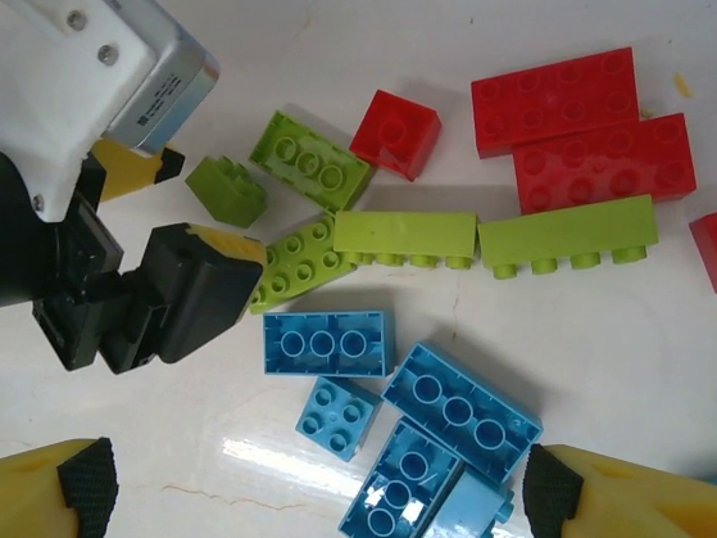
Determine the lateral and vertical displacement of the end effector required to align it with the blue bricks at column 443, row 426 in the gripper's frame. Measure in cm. Go 5.7 cm right and 8.8 cm down.
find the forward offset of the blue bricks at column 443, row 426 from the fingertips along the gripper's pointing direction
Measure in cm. Around 10.8 cm forward.
